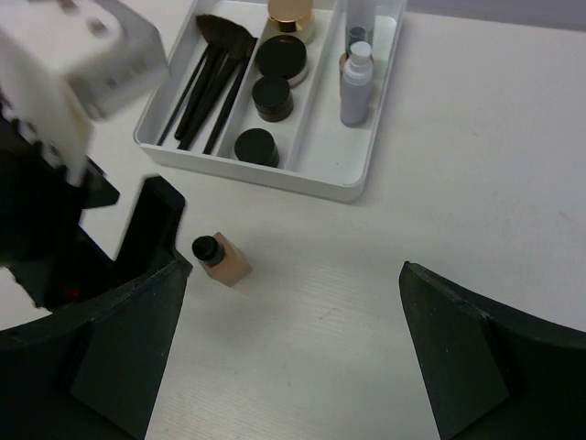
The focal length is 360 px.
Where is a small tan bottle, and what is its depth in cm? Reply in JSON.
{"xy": [224, 263], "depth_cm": 32.5}
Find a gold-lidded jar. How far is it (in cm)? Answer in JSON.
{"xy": [289, 16], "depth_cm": 42.9}
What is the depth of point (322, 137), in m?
0.422
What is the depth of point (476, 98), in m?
0.416
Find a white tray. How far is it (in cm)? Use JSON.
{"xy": [324, 155], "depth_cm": 41.3}
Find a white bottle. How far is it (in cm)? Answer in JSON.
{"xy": [359, 68], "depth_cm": 33.6}
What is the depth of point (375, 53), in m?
0.451
